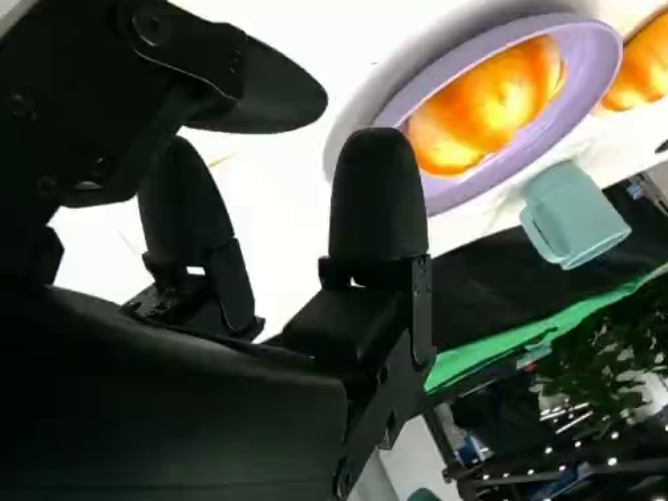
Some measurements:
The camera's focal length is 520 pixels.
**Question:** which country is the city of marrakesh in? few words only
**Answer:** morocco

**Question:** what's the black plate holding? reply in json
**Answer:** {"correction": "the plate is light purple, not black", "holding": "a shiny orange-brown bread-like item"}

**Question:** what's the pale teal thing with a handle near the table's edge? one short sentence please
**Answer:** it's a mug.

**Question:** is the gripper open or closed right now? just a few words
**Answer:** it's open

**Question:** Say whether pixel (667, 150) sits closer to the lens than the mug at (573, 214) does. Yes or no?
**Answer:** no

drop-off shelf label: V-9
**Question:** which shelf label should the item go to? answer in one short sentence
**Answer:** it should go to shelf V-9.

